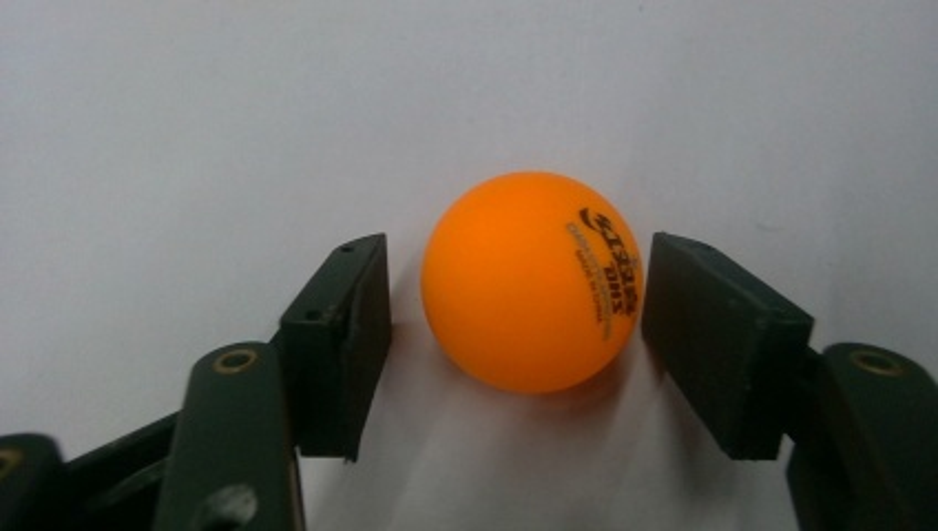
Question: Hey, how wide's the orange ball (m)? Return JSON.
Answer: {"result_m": 0.036}

